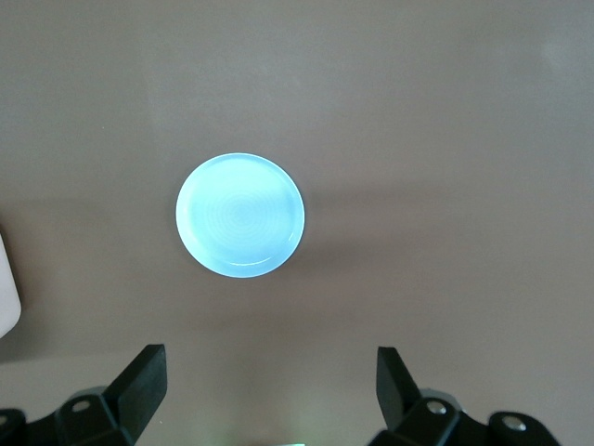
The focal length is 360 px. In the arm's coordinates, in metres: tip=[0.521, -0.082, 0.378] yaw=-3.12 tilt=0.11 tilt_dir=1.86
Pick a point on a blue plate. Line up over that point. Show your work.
Blue plate: pixel (239, 213)
Spot straight below the gripper: (281, 209)
Offset right in the picture ≈ -0.062 m
Offset up in the picture ≈ -0.004 m
Picture right, in the arm's axes = (cos(yaw), sin(yaw)) = (cos(-3.12), sin(-3.12)) = (-1.000, -0.022)
Picture up, in the arm's axes = (-sin(yaw), cos(yaw)) = (0.022, -1.000)
Move = offset right · picture right + offset up · picture up = -0.062 · (-1.000, -0.022) + (-0.004) · (0.022, -1.000) = (0.062, 0.005) m
Target = tip + move = (0.521, -0.082) + (0.062, 0.005) = (0.583, -0.077) m
Distance to move = √(0.062² + 0.005²) = 0.062 m
Already lined up (within 0.02 m)? 0.062 ≥ 0.02, so no
